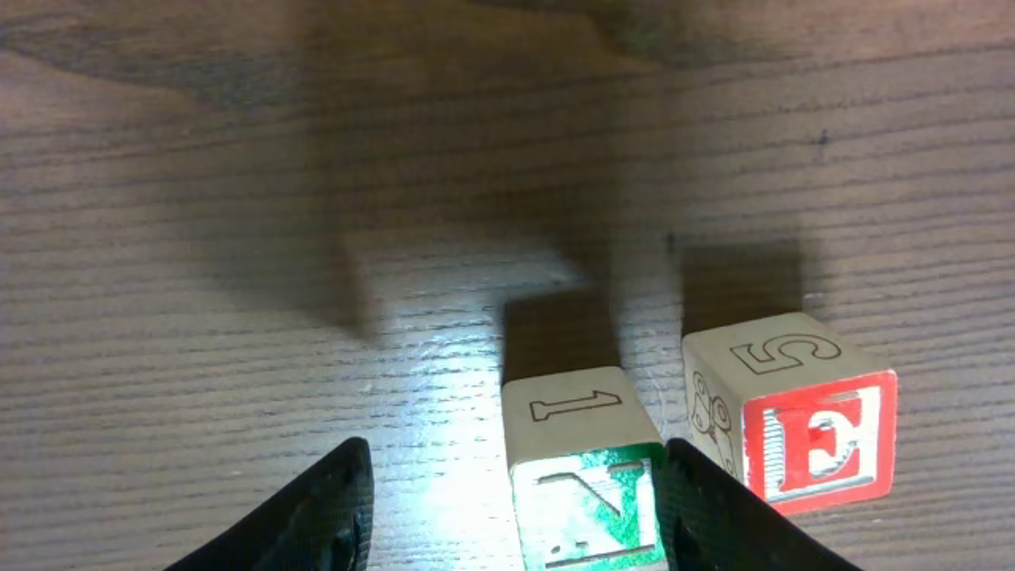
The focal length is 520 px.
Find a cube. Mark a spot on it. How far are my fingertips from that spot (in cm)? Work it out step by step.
Where the fingertips would meet: at (506, 468), depth ≈ 9.5 cm
Cube: at (790, 394), depth ≈ 9.5 cm
Forward = object depth - fingertip depth = 9.5 - 9.5 = 0.0 cm
Right of the fingertips ≈ 5.3 cm
Down from the fingertips ≈ -1.4 cm
Straight-line distance = sqrt(forward^2 + right^2 + down^2) = sqrt(0.0^2 + 5.3^2 + (-1.4)^2) = 5.5 cm
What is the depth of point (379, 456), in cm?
12.7
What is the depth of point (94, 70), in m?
0.10
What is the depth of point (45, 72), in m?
0.10
